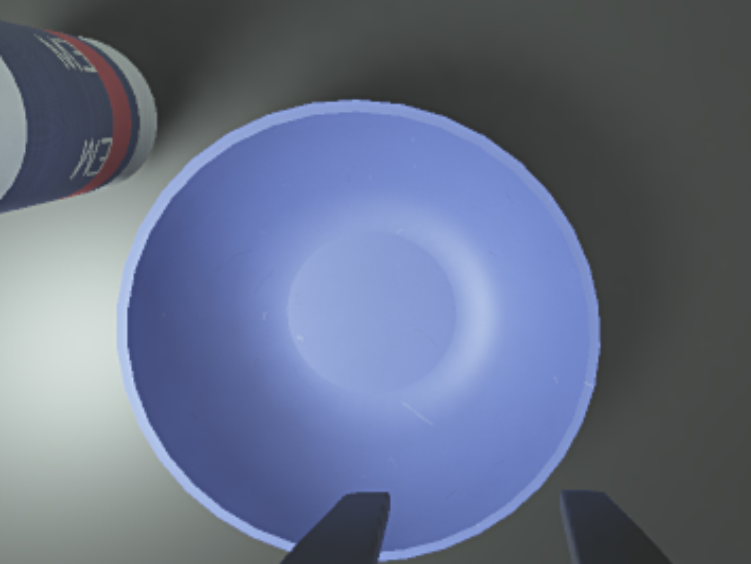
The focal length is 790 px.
Question: Gripper pointing at the bottle with under 0.05 m of offset from its axis? Write 1 for yes and 0 for no.
Answer: 0

Question: How far forward is the bottle, measured from the fingertips along where the gripper points?
Answer: 0.052 m.

Question: to point at the spot at (238,514) how must the gripper move in left right and up down
Answer: Left 0.071 m and down 0.052 m.

